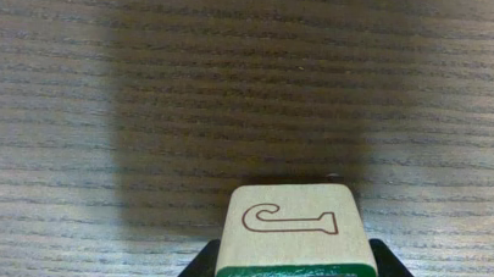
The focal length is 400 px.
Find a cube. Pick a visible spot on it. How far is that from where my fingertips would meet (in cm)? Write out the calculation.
Where the fingertips would meet: pixel (284, 264), depth ≈ 9.5 cm
Cube: pixel (294, 270), depth ≈ 7.2 cm
Forward = object depth − fingertip depth = 7.2 − 9.5 = -2.3 cm
Right of the fingertips ≈ 0.2 cm
Down from the fingertips ≈ -0.7 cm
Total distance = √(forward² + right² + down²) = √((-2.3)² + 0.2² + (-0.7)²) = 2.4 cm
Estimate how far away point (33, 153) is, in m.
0.095
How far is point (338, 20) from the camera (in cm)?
9.4
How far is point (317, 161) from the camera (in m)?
0.102
